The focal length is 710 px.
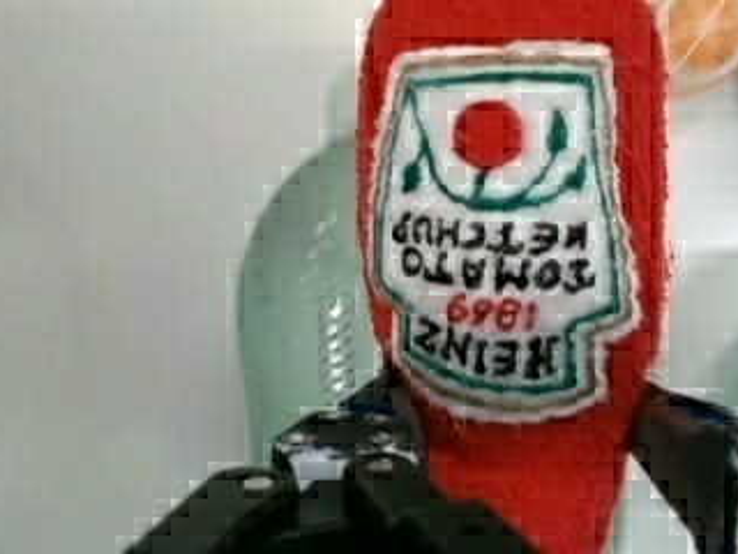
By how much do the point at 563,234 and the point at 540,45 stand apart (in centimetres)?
3.3

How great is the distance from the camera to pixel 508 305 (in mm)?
133

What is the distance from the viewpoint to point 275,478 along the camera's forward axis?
0.11 metres

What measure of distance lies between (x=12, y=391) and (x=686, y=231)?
356 mm

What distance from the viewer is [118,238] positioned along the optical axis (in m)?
0.36

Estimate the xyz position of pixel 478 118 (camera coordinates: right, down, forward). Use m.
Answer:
(0.019, -0.028, 0.125)

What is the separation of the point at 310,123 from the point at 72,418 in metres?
0.19

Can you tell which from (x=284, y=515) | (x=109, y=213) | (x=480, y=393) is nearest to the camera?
(x=284, y=515)

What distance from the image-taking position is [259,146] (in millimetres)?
359

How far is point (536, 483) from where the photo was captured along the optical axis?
0.14 metres

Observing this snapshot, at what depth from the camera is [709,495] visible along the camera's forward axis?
0.13m

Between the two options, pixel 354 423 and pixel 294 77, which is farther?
pixel 294 77

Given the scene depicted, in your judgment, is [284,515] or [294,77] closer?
[284,515]

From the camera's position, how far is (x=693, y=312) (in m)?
0.38

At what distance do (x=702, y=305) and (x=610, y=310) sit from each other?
0.908 feet

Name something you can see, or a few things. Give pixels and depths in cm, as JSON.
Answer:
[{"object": "ketchup", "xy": [515, 231], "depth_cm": 12.9}]

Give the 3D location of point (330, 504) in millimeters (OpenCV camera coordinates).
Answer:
(-6, 35, 110)

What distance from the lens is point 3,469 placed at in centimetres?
35.8
